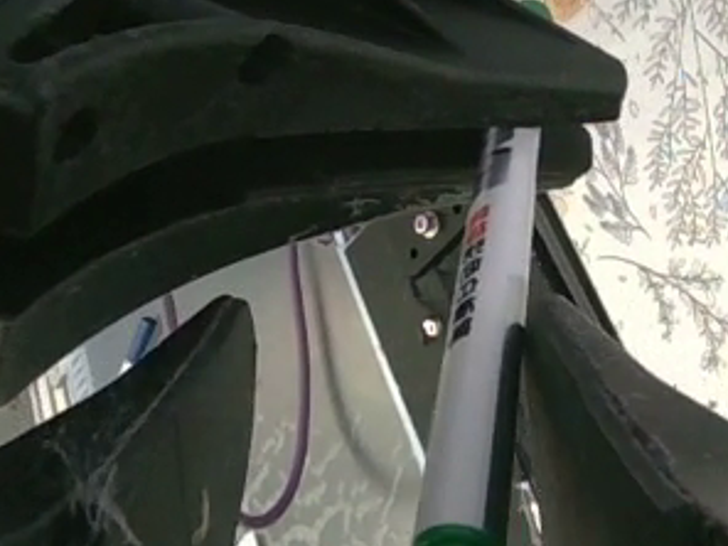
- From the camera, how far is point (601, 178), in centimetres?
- 48.3cm
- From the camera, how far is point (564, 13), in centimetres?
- 50.1cm
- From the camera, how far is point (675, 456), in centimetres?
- 8.8cm
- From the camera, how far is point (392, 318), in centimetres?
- 58.9cm
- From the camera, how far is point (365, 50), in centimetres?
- 15.7cm
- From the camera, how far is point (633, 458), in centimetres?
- 8.9cm
